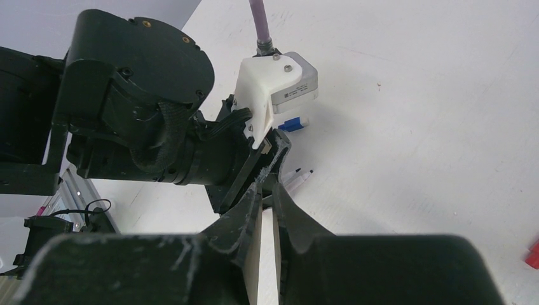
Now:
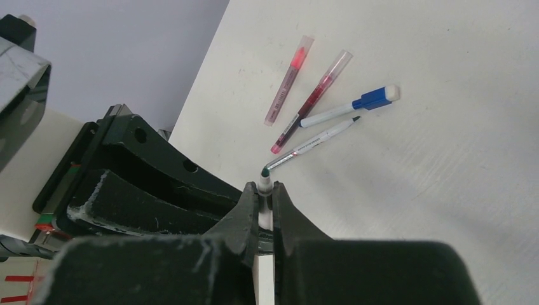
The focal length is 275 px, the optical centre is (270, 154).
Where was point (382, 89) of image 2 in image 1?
[298, 118]
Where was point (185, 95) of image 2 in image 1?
hidden
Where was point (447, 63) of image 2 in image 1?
[334, 105]
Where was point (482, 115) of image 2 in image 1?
[353, 134]
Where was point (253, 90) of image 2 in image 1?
hidden
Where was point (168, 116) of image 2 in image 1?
hidden
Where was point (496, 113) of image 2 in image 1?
[359, 133]
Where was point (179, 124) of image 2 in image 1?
hidden
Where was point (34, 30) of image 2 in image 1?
moved
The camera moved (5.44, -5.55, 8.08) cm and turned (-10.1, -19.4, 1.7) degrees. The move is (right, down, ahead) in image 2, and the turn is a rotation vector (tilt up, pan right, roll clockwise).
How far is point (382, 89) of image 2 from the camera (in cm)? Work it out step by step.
Same point in image 1: (298, 118)
Lens distortion: small
With the camera's turn undone = (298, 118) rotated by (10.1, 19.4, -1.7) degrees = (401, 58)
Disparity in y = 58 - 89 = -31 px
Pixels from centre = 58 - 154 = -96 px
Depth = (focal length * move down - pixels from centre * move ahead) / disparity = (275 * (-5.55) - (-96) * 8.08) / (-31) = (-1526.25 - (-775.68)) / (-31) = -750.57 / (-31) = 24.2 cm
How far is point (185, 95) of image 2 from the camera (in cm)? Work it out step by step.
Same point in image 1: hidden, so can't triangulate
Depth ≈ 68.8 cm
